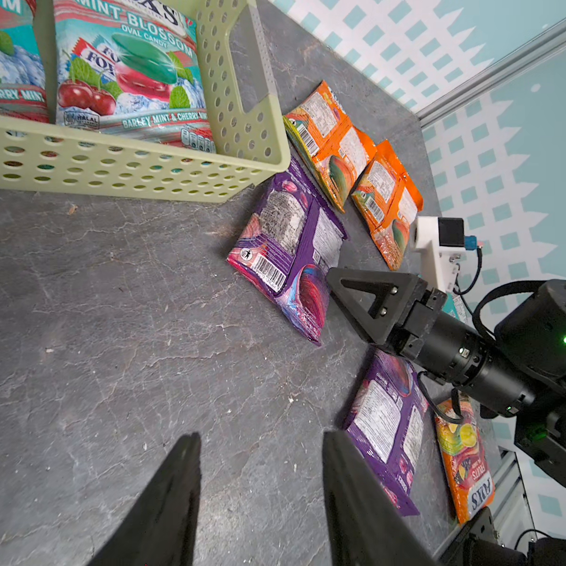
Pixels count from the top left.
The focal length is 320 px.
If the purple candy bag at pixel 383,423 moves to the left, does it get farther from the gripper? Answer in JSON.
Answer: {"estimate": false}
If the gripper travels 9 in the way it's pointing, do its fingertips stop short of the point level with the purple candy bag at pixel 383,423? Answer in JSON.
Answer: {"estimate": false}
